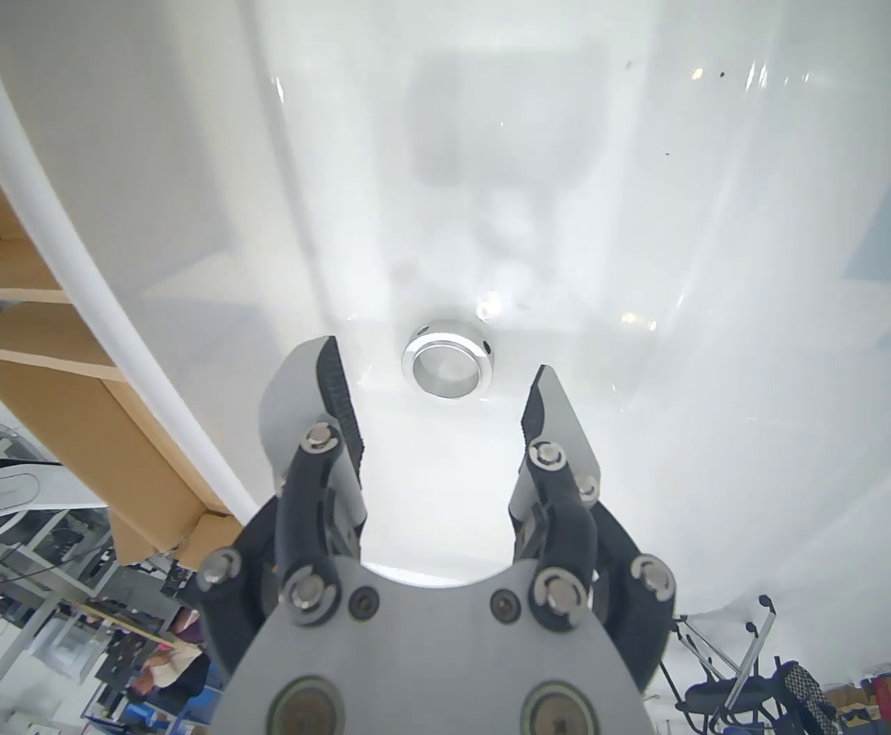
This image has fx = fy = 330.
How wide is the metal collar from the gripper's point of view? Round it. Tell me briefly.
Probably around 0.05m.
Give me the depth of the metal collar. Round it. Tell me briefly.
Roughly 0.18m from the viewpoint.
